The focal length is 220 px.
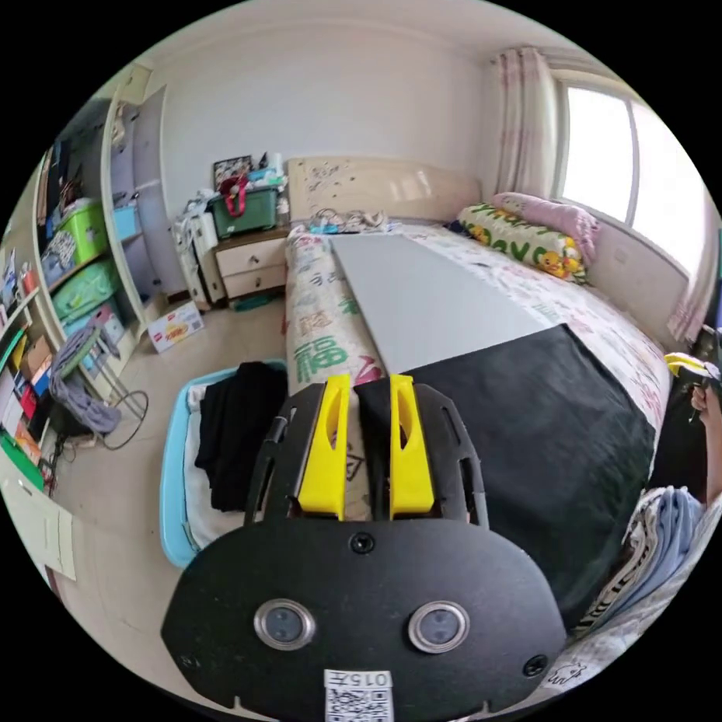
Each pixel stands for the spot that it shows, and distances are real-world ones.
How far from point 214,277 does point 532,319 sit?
224.3cm

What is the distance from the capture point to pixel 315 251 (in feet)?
3.75

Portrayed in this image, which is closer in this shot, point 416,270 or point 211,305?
point 416,270

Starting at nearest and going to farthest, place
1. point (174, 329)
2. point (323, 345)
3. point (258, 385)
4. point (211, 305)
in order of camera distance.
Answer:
1. point (323, 345)
2. point (258, 385)
3. point (174, 329)
4. point (211, 305)

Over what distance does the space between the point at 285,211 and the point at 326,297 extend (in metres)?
1.73

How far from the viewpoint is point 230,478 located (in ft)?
1.45

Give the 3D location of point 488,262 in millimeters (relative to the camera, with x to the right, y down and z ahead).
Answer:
(742, -588, 1077)

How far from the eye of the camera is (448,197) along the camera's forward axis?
2152 millimetres

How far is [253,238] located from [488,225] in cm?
204.1

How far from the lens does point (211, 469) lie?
0.48 meters

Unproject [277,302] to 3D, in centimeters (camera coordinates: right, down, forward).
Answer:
(-76.1, -53.7, 187.9)

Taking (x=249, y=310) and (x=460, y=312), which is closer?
(x=460, y=312)

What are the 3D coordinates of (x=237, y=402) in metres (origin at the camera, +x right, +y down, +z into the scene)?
(-0.380, 0.122, 0.600)

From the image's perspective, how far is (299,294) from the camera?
73.7 centimetres

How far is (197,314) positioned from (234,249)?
62.2cm

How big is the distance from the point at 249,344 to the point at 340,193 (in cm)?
177.4

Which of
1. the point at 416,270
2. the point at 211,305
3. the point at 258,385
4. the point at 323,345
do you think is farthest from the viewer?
the point at 211,305

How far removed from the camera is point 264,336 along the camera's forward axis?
1530mm

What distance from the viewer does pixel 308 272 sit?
877 mm

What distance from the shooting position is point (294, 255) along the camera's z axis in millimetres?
1198

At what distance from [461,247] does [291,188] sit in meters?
1.73

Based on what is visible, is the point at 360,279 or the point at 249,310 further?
the point at 249,310

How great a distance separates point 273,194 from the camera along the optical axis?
1.53m
